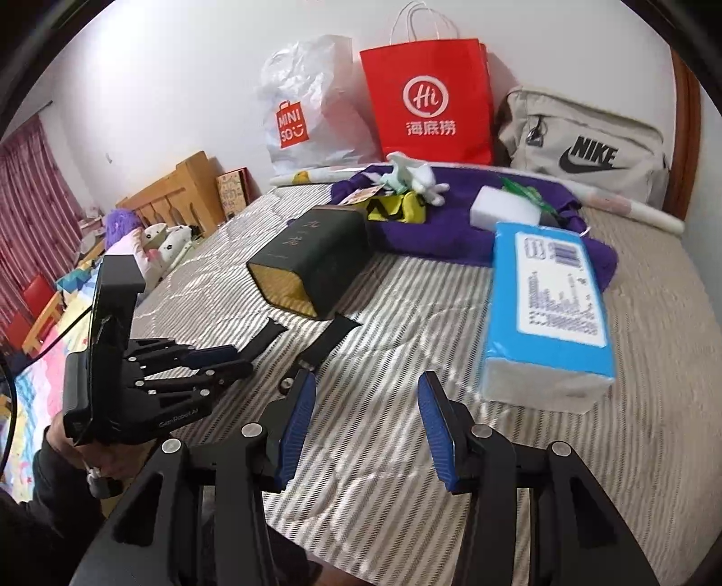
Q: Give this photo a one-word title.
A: Grippers
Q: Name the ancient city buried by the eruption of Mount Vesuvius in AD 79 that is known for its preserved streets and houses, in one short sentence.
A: The city was Pompeii.
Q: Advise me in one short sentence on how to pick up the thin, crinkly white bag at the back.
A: Lift it gently from the top with its contents supported, since the thin plastic could tear.
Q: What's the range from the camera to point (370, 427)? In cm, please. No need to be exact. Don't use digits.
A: Eighteen centimetres.
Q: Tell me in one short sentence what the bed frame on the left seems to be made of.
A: It seems to be made of light brown wood.
